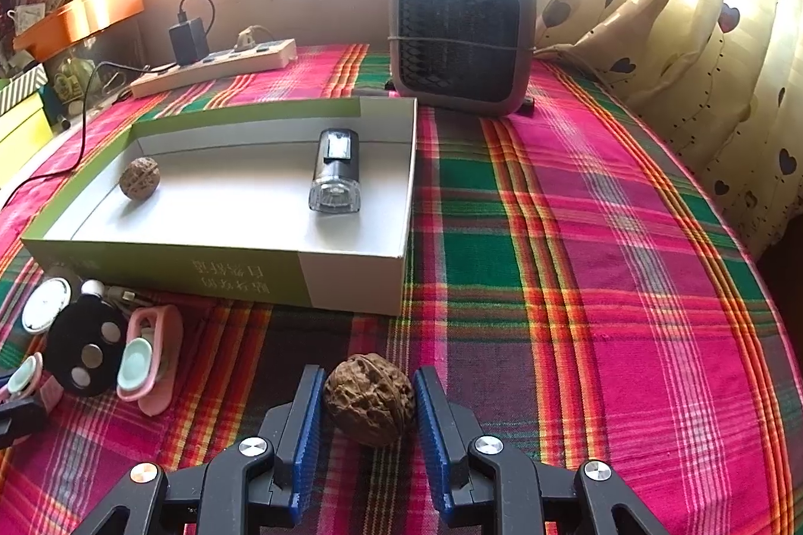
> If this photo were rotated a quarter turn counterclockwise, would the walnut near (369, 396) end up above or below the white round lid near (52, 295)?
above
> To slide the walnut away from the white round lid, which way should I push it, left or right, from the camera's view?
right
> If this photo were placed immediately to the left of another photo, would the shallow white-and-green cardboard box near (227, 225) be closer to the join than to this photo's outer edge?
no
